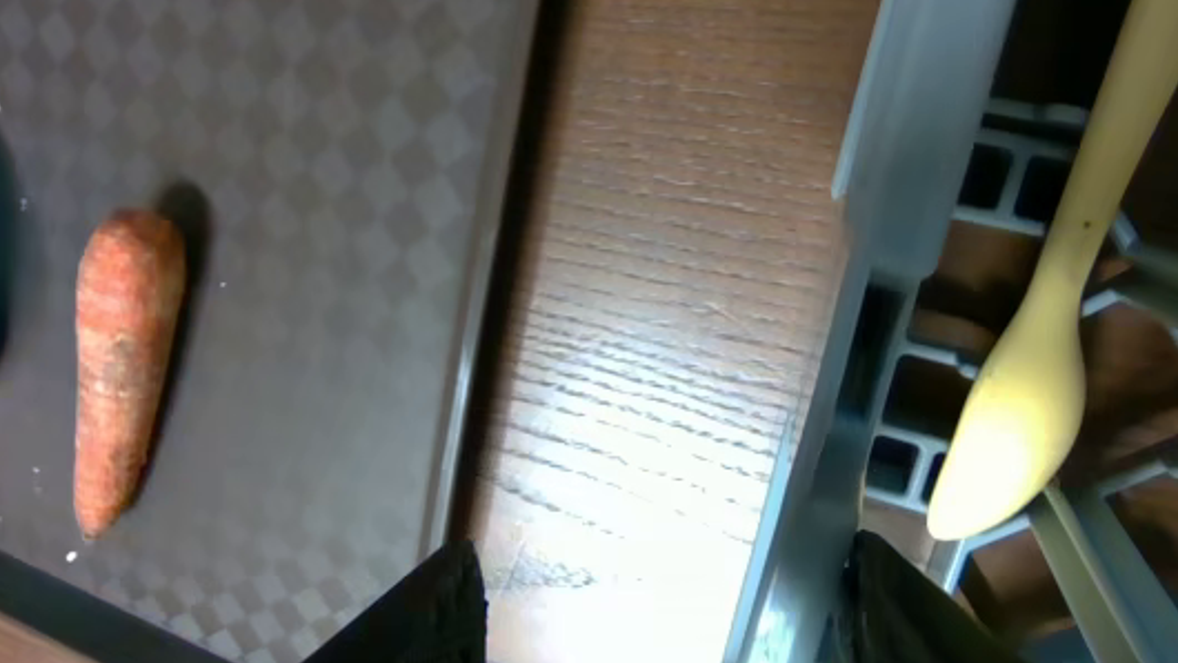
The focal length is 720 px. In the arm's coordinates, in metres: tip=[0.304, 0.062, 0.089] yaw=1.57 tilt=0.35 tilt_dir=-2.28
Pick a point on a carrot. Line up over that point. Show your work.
Carrot: pixel (132, 261)
Where the gripper would land: (750, 392)
Offset right in the image ≈ -0.177 m
Offset up in the image ≈ 0.032 m
Image right, in the arm's axes = (cos(yaw), sin(yaw)) = (cos(1.57), sin(1.57)) = (0.001, 1.000)
Image up, in the arm's axes = (-sin(yaw), cos(yaw)) = (-1.000, 0.001)
Move = offset right × image right + offset up × image up = -0.177 × (0.001, 1.000) + 0.032 × (-1.000, 0.001) = (-0.032, -0.177) m
Goal = tip + move = (0.304, 0.062) + (-0.032, -0.177) = (0.272, -0.115) m
Distance to move = √((-0.032)² + (-0.177)²) = 0.180 m
Lined up already (within 0.02 m)? 0.180 ≥ 0.02, so no
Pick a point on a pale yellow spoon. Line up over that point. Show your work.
Pale yellow spoon: pixel (1021, 417)
Where the gripper would land: (750, 392)
Offset right in the image ≈ 0.057 m
Offset up in the image ≈ 0.010 m (as if seen from straight overhead; perspective puts the point's pixel below the landing spot)
Image right, in the arm's axes = (cos(yaw), sin(yaw)) = (cos(1.57), sin(1.57)) = (0.001, 1.000)
Image up, in the arm's axes = (-sin(yaw), cos(yaw)) = (-1.000, 0.001)
Move = offset right × image right + offset up × image up = 0.057 × (0.001, 1.000) + 0.010 × (-1.000, 0.001) = (-0.010, 0.057) m
Goal = tip + move = (0.304, 0.062) + (-0.010, 0.057) = (0.294, 0.119) m
Distance to move = √((-0.010)² + 0.057²) = 0.058 m
Lined up already (within 0.02 m)? 0.058 ≥ 0.02, so no
